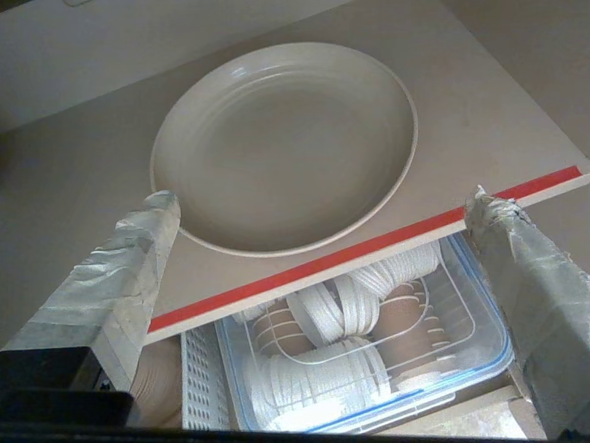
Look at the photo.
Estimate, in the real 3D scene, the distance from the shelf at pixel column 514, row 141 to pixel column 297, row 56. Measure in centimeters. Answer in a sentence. In the real scene, the shelf at pixel column 514, row 141 and pixel column 297, row 56 are separated by 18.9 cm, point to point.
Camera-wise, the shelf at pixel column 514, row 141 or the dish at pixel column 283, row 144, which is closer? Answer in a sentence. Between the shelf at pixel column 514, row 141 and the dish at pixel column 283, row 144, the one that comes first in depth is the shelf.
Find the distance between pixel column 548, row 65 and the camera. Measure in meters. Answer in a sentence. From the lens, pixel column 548, row 65 is about 0.266 m away.
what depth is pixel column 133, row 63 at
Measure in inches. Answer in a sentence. The range from the camera to pixel column 133, row 63 is 15.2 in.
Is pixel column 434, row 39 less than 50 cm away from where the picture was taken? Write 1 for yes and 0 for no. 1
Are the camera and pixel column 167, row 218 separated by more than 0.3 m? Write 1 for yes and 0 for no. 0
